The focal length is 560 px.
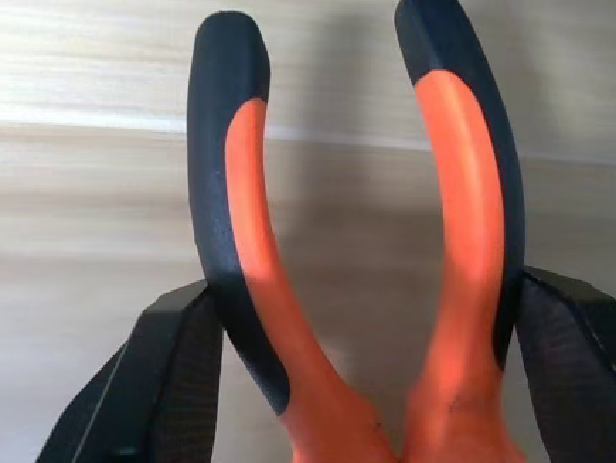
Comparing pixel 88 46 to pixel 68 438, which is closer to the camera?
pixel 68 438

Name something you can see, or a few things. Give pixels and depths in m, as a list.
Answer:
- pliers [463,285]: 0.091 m

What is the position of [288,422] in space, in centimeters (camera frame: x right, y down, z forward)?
(-0.3, 3.1, 8.9)

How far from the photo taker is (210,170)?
9.0cm

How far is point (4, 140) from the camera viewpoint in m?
0.132

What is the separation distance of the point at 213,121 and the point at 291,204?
0.146 ft

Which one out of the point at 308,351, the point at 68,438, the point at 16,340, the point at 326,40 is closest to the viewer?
the point at 68,438

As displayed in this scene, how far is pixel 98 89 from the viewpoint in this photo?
0.137 meters

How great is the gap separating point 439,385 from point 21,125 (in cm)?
11.1

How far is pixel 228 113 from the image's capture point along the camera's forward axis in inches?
3.58

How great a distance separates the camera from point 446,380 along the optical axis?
0.091 m

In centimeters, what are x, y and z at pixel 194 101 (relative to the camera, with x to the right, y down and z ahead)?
(-1.9, -2.2, 9.3)

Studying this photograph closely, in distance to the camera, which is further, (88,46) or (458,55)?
(88,46)

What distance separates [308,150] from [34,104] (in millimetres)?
67

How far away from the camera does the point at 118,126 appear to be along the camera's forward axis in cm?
13.6

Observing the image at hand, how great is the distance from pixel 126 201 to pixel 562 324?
9.7 centimetres

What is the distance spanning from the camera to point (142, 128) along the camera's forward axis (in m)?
0.136

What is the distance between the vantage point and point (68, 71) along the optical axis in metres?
0.138
